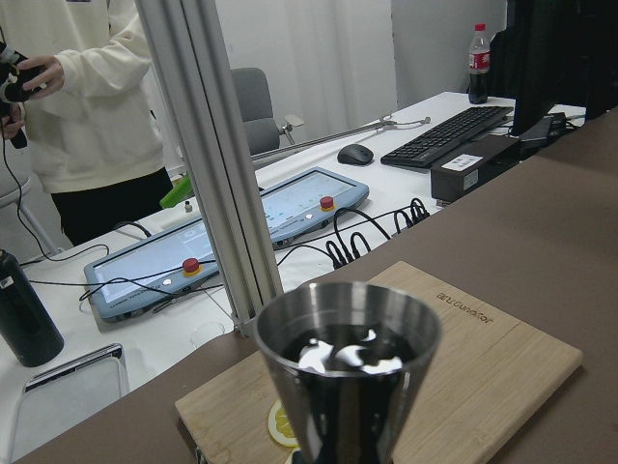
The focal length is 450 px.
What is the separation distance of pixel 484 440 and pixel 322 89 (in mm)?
2413

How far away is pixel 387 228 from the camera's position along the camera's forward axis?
0.867 m

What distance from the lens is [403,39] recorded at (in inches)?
86.38

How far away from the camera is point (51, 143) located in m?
1.201

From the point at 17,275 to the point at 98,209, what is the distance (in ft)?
2.224

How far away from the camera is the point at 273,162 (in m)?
1.332

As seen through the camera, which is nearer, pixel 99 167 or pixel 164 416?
pixel 164 416

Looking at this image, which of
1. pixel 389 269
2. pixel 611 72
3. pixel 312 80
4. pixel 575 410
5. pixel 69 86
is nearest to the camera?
pixel 575 410

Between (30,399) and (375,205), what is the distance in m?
0.712

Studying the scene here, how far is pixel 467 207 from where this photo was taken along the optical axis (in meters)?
0.722

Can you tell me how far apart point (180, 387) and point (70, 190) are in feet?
3.177

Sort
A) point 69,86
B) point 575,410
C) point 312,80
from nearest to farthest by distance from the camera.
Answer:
point 575,410 → point 69,86 → point 312,80

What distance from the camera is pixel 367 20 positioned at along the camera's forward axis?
2.240 m

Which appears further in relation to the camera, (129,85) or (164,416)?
(129,85)

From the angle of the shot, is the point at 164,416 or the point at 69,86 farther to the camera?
the point at 69,86

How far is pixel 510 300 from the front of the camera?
52.5 cm

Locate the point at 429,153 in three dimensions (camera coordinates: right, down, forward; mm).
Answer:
(301, -205, 1131)

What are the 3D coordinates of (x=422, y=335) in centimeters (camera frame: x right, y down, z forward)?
(6.4, 5.7, 25.5)

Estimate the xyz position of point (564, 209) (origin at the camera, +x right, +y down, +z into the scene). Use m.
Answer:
(0.380, -0.038, 0.669)

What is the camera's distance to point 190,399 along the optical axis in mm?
457

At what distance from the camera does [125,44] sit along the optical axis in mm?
1116

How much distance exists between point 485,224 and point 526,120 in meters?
0.331

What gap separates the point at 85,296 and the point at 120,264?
8.8 cm
